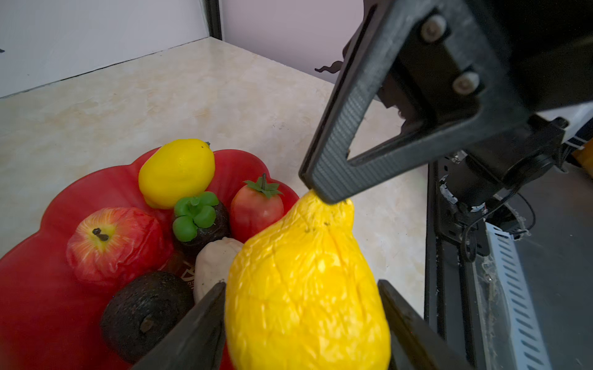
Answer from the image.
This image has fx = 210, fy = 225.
- Which of the smaller lemon near 176,175 and the big lemon near 305,314 is closer to the fingertips?
A. the big lemon
B. the smaller lemon
- A
- left or right of the gripper, the red fruit near 116,248?
A. left
B. right
- A
- how much further does the gripper need to advance to be level with the red fruit near 116,248
A. 61 mm
B. 38 mm
C. 100 mm
- A
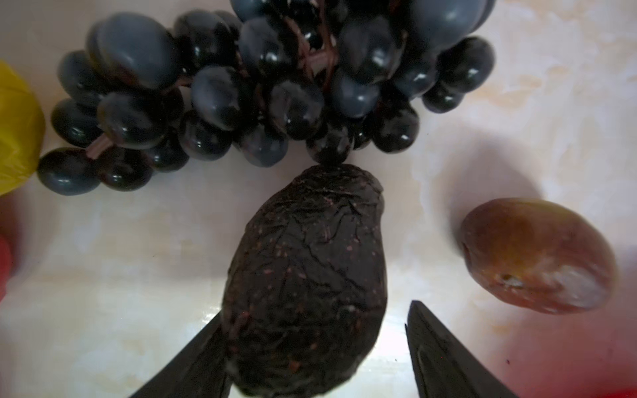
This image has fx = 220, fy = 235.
- left or right of the gripper, the dark purple fruit near 124,173?
A. right
B. left
- B
- how much further does the gripper need to advance to be level with the dark purple fruit near 124,173
A. 19 mm
B. 39 mm
C. 167 mm
D. 80 mm
- A
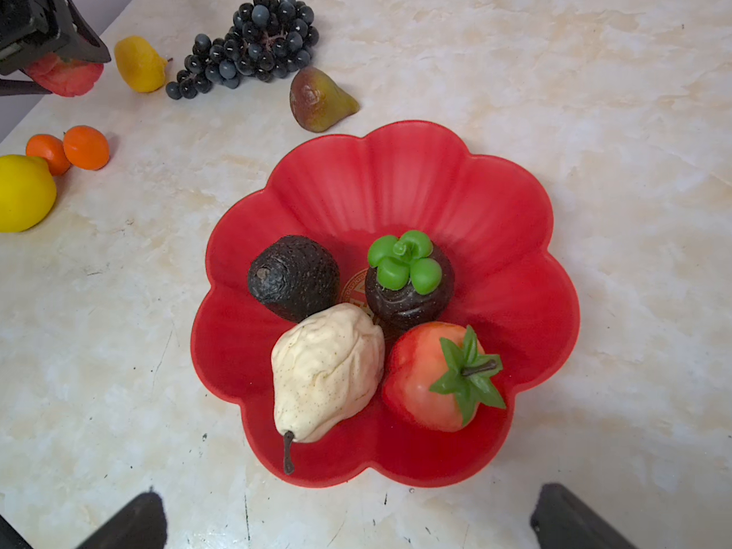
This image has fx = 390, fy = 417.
- left or right of the gripper, the pear near 320,102?
A. left
B. right
- A
- how much further does the gripper need to advance to be level with the pear near 320,102
A. 336 mm
B. 232 mm
C. 485 mm
- A
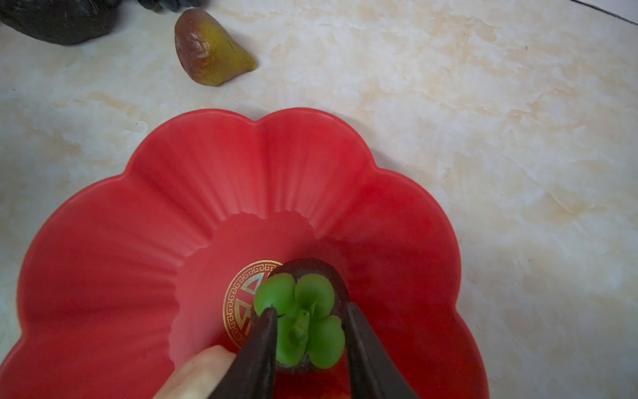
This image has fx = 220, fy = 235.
- left or right of the gripper, the red flower-shaped fruit bowl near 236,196?
A. left
B. right
- A
- how much further does the gripper need to advance to be level with the red flower-shaped fruit bowl
A. 43 mm
B. 447 mm
C. 94 mm
D. 205 mm
- C
